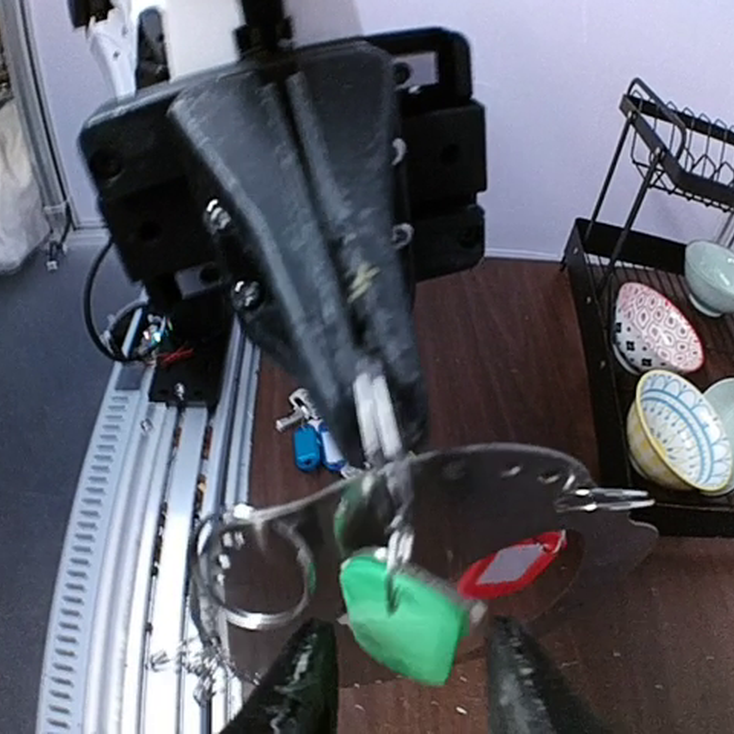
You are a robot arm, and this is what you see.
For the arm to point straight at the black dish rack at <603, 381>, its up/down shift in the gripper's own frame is 113 mm down.
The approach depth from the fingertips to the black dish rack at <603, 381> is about 356 mm.
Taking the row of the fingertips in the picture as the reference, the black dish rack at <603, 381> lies above it.
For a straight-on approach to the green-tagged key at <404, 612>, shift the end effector 1 mm left and 16 mm up.
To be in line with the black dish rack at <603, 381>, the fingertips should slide 187 mm right.
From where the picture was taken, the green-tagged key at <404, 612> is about 80 mm away.
